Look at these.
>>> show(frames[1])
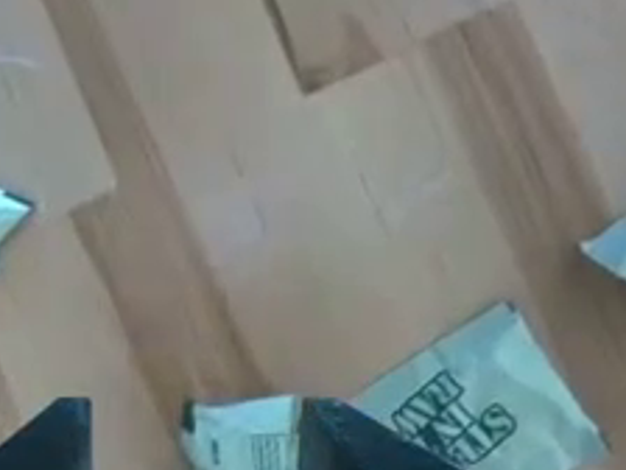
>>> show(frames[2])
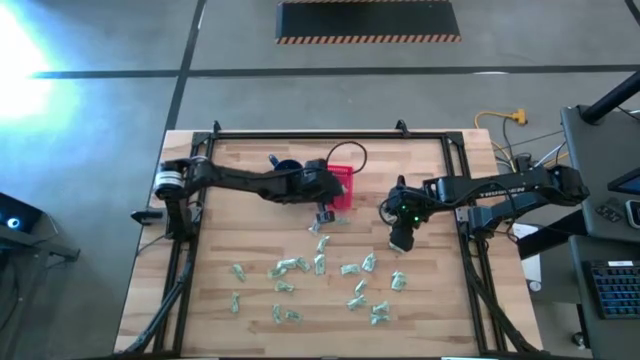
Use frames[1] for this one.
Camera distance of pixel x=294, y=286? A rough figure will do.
19 centimetres
